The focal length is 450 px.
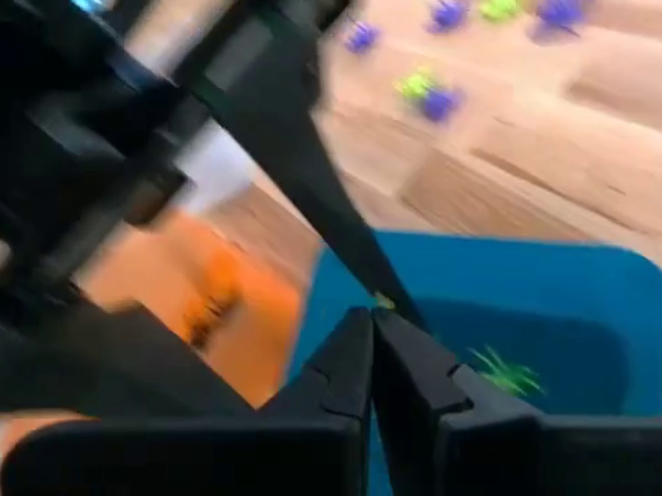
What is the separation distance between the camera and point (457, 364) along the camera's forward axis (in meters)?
0.073

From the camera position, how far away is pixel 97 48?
97 mm

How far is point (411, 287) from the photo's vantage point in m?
0.220

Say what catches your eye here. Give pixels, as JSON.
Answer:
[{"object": "yellow-green spider", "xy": [384, 299]}]

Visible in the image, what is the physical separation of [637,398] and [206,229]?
285 mm

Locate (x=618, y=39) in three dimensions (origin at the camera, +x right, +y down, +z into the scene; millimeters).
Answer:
(146, -106, 224)

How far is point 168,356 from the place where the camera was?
130 millimetres

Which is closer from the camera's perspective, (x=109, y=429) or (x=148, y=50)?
(x=109, y=429)

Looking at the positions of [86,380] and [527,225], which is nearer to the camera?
[86,380]

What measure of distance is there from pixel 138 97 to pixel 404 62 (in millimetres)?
231

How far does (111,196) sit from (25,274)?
2.8 cm

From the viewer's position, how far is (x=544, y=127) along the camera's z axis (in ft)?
0.752

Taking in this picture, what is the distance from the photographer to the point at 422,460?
65 millimetres

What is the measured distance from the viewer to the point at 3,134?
3.66 inches

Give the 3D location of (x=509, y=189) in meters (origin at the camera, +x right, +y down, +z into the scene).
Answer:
(0.091, -0.030, 0.227)

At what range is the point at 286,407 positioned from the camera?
0.060 metres

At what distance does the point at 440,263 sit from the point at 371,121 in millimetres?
142

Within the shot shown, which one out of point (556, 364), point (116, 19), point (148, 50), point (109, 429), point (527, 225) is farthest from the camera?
point (116, 19)
